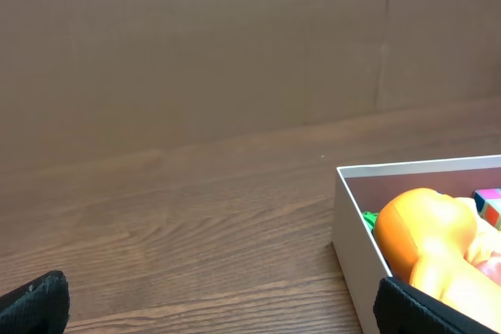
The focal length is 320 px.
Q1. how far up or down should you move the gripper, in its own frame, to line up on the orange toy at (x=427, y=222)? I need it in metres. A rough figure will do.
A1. down: 0.06 m

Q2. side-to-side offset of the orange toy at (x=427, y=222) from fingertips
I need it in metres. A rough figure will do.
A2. right: 0.15 m

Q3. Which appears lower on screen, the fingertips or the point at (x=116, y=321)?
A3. the point at (x=116, y=321)

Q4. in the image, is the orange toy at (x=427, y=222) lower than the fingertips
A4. no

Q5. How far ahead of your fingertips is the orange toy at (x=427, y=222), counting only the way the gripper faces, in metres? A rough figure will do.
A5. about 0.12 m

